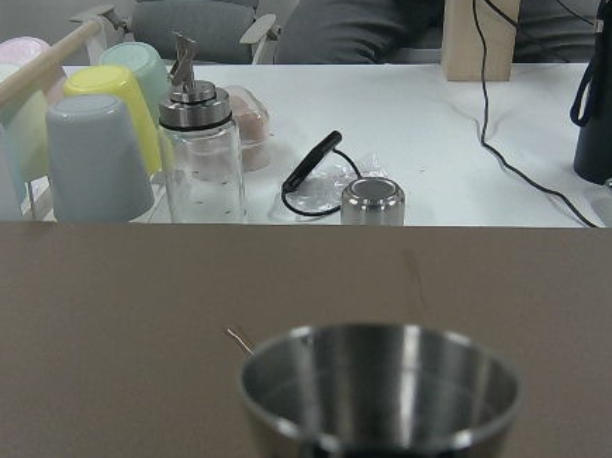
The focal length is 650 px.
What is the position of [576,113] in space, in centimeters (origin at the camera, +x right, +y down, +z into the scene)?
(27.1, -11.7, 65.5)

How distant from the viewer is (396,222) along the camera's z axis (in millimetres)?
567

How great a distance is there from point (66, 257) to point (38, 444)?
5.77 inches

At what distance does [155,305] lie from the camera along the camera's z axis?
0.357 m

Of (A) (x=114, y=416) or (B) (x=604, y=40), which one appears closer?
(A) (x=114, y=416)

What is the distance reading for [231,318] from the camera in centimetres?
34.7

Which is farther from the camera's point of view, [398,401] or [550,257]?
[550,257]

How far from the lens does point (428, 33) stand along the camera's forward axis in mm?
1278

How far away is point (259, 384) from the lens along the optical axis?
0.230 m

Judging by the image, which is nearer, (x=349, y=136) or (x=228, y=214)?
(x=228, y=214)

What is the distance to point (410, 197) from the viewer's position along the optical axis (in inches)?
26.48

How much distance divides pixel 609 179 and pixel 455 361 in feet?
1.574

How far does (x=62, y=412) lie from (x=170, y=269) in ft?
0.376

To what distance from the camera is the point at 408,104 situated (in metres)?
0.897

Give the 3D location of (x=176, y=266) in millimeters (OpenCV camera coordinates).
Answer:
(-77, 22, 389)

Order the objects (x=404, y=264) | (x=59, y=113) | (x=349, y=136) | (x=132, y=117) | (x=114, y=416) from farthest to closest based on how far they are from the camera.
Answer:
(x=349, y=136) → (x=132, y=117) → (x=59, y=113) → (x=404, y=264) → (x=114, y=416)

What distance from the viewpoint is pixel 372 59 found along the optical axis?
1165 mm

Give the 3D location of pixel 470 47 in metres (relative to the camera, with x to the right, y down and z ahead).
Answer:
(0.239, -0.264, 0.948)

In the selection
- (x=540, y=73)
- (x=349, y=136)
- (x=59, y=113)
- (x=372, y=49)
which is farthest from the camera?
(x=372, y=49)

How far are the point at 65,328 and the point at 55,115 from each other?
178mm

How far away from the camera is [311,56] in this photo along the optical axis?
110.1cm

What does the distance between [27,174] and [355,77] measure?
0.600 meters

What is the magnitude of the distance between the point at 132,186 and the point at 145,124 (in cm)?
7.9
